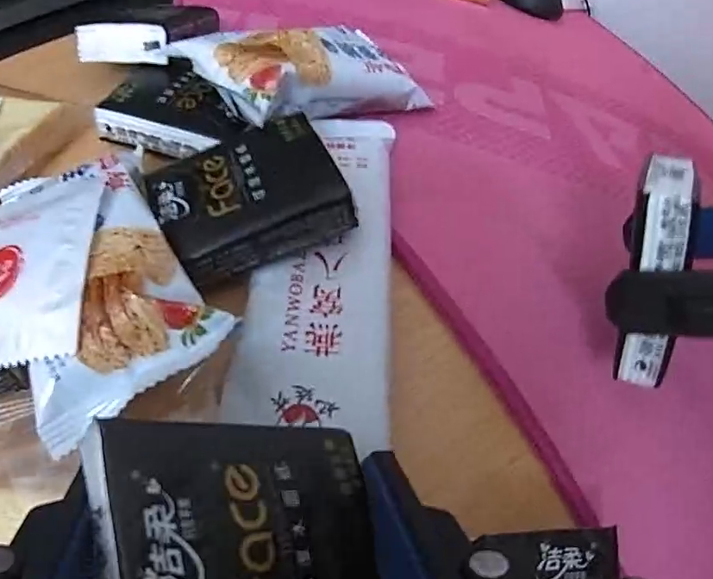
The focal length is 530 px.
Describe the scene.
Black packs with gold 'Face' lettering and white snack packets lie jumbled on a wooden surface, next to a bright pink mat. A long white packet with red Chinese writing sits beneath some of them. Dark gripper parts hold packs at the bottom and right of the view.
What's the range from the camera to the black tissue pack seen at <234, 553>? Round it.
around 9 cm
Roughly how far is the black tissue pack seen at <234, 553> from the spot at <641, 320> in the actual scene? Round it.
around 12 cm
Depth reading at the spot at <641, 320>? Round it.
around 14 cm
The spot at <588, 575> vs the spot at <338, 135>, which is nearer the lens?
the spot at <588, 575>
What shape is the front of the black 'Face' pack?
Rectangular
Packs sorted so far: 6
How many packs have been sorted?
6 packs
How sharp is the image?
Somewhat soft and blurry
